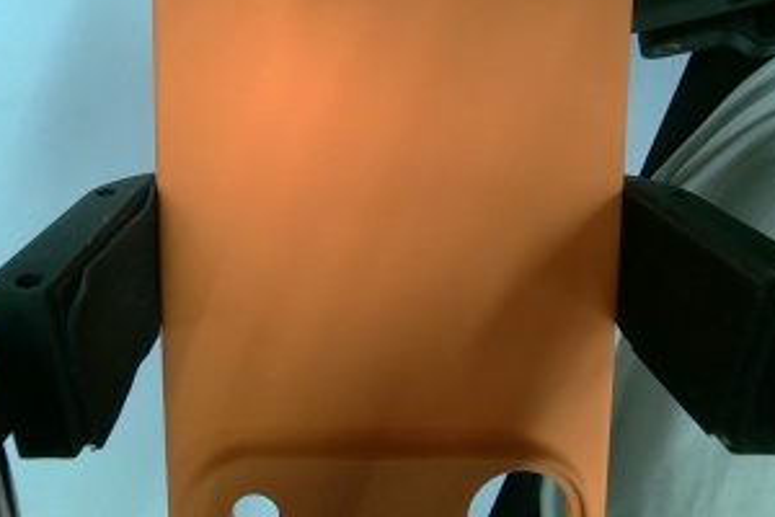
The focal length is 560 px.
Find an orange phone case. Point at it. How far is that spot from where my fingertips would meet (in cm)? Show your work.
Where the fingertips would meet: at (398, 217), depth ≈ 11.2 cm
Orange phone case: at (388, 195), depth ≈ 8.3 cm
Ahead = object depth - fingertip depth = 8.3 - 11.2 = -2.9 cm
Right of the fingertips ≈ -0.4 cm
Down from the fingertips ≈ -0.4 cm
Straight-line distance = sqrt(ahead^2 + right^2 + down^2) = sqrt((-2.9)^2 + (-0.4)^2 + (-0.4)^2) = 3.0 cm
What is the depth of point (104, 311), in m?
0.071
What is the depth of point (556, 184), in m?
0.084
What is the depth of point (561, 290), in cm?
8.5
